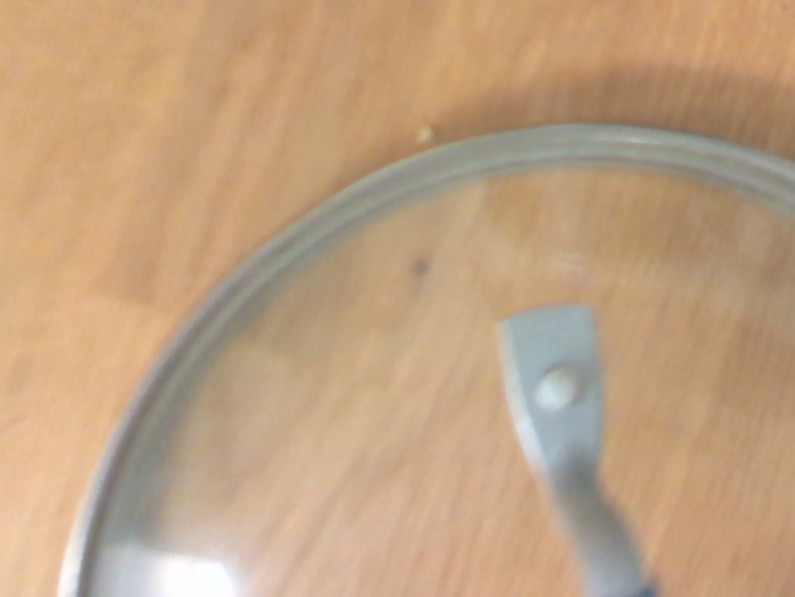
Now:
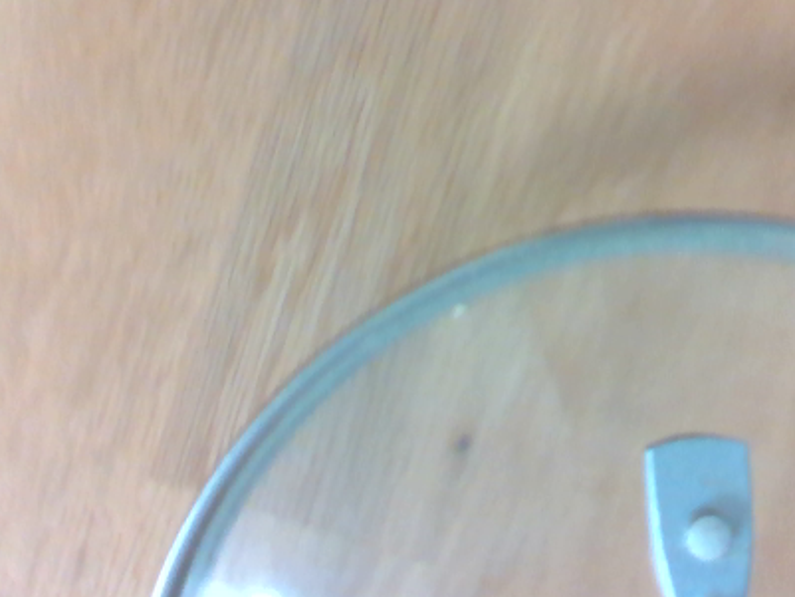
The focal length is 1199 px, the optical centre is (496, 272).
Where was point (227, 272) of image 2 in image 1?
[182, 87]
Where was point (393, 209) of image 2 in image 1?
[355, 32]
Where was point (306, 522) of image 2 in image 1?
[252, 342]
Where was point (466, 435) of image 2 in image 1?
[424, 259]
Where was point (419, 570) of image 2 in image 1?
[365, 395]
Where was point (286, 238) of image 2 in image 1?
[245, 56]
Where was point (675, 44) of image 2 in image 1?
out of view
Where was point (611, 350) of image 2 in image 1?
[569, 184]
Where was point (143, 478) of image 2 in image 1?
[88, 293]
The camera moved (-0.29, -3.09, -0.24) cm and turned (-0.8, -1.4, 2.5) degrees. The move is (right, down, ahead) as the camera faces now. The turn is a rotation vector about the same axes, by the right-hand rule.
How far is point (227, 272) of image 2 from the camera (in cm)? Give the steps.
Same point in image 1: (182, 87)
Lens distortion: small
Corrected for the turn = (182, 87) rotated by (0.8, 1.4, -2.5) degrees = (204, 84)
Shift in y = 84 - 272 = -188 px
Pixels from centre = 84 - 272 = -188 px
Depth = (focal length · move down - pixels from centre · move ahead) / shift = (1199 · (-3.09) - (-188) · (-0.24)) / (-188) = (-3704.91 - 45.12) / (-188) = -3750.03 / (-188) = 19.9 cm
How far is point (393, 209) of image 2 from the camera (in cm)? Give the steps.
Same point in image 1: (355, 32)
Lens distortion: small
Corrected for the turn = (355, 32) rotated by (0.8, 1.4, -2.5) degrees = (374, 21)
Shift in y = 21 - 209 = -188 px
Pixels from centre = 21 - 272 = -251 px
Depth = (focal length · move down - pixels from centre · move ahead) / shift = (1199 · (-3.09) - (-251) · (-0.24)) / (-188) = (-3704.91 - 60.24) / (-188) = -3765.15 / (-188) = 20.0 cm
